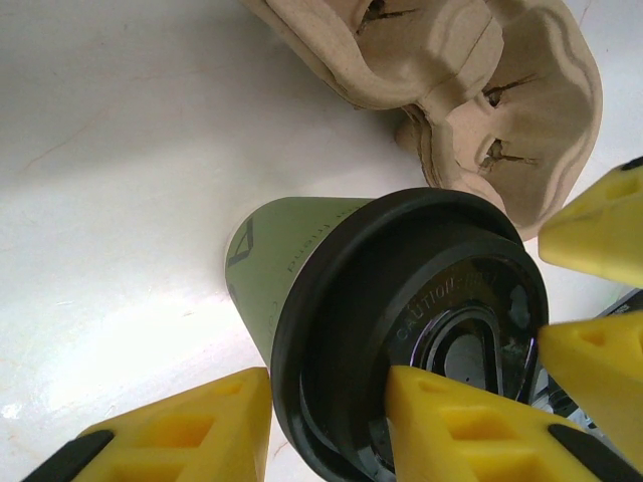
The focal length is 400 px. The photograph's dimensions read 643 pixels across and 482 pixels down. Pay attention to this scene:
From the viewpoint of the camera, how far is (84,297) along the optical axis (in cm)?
16.5

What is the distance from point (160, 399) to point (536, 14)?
253 mm

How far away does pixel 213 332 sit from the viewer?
7.70 inches

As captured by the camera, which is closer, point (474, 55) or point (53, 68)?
point (53, 68)

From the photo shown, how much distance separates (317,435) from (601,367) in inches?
2.66

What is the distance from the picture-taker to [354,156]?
214 mm

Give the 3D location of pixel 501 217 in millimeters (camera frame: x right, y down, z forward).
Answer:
(51, -7, 112)

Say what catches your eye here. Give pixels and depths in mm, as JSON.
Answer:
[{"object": "cardboard cup carrier", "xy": [452, 61], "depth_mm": 162}, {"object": "olive-green cup", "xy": [285, 256], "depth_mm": 124}]

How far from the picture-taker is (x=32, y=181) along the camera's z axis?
149 millimetres

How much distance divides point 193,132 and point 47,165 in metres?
0.06

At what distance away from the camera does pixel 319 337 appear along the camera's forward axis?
0.307ft

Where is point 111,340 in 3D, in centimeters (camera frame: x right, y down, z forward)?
(-9.3, 4.4, 17.3)

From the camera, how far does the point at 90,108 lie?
0.15m

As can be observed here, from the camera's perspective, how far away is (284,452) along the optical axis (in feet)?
0.76

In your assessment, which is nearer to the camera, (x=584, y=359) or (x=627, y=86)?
(x=584, y=359)

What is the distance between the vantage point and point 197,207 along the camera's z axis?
18.0 cm

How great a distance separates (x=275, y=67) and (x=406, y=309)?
0.14m

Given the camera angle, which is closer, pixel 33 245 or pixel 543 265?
pixel 33 245
